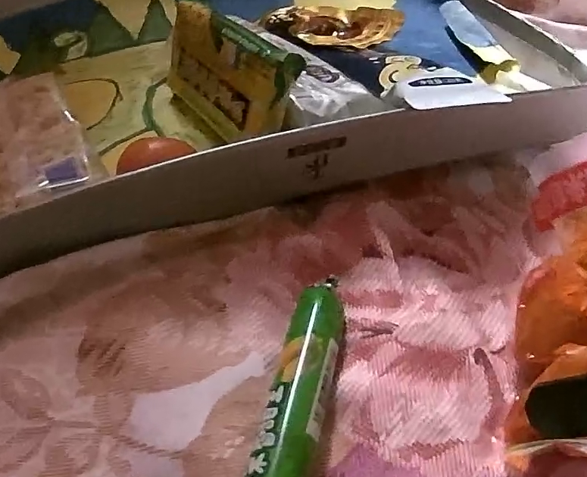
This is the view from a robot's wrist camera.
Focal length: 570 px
Please report the distance between the lens and the spot at pixel x=248, y=332. Report lengths in cm. Tell me briefly. Around 19.6 cm.
Which would the camera see as farther away: the spot at pixel x=49, y=7 or the spot at pixel x=372, y=289? Answer in a sentence. I think the spot at pixel x=49, y=7.
By how much does the camera's distance to the spot at pixel x=68, y=90 exceed its distance to the spot at pixel x=26, y=185? Report lengths in cm. Answer in a sentence. The gap is 11.2 cm.
the spot at pixel x=101, y=288 further from lens than the spot at pixel x=103, y=123 no
